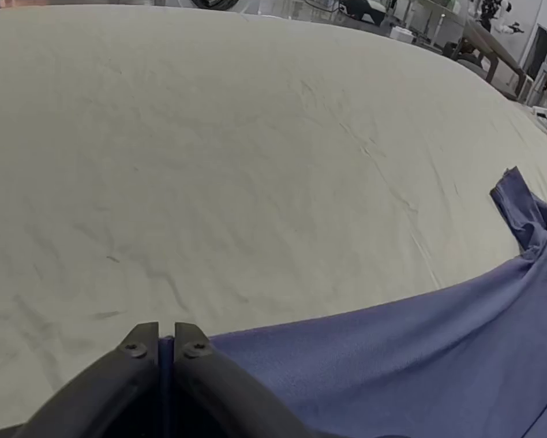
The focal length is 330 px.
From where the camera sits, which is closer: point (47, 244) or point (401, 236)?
point (47, 244)

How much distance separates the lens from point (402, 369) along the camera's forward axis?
160mm

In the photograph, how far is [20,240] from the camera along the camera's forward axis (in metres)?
0.175

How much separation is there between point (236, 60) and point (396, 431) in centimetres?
50.2

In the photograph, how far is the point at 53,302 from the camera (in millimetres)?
161

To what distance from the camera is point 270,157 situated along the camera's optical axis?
12.64 inches

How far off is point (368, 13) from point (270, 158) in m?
5.124

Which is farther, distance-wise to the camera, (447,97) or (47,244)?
(447,97)

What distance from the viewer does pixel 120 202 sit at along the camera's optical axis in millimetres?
227

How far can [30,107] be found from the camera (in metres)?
0.268

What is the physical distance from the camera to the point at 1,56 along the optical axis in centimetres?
33.1

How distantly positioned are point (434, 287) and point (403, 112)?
0.341 metres

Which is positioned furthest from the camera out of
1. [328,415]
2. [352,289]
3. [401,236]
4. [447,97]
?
[447,97]

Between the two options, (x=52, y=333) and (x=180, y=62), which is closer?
(x=52, y=333)

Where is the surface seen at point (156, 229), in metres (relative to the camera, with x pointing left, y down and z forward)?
(0.083, 0.008, 0.222)

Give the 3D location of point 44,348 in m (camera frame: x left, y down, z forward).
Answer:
(0.120, 0.077, 0.142)

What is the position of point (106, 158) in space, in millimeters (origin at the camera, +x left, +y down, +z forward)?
(143, -52, 253)

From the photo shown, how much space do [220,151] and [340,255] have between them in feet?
0.477

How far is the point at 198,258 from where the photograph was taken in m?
0.219

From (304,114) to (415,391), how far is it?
0.335m

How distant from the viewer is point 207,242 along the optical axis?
230mm

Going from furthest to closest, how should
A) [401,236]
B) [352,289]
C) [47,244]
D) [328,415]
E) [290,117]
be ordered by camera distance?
[290,117] > [401,236] > [352,289] > [47,244] > [328,415]

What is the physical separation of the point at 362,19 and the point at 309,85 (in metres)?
4.979
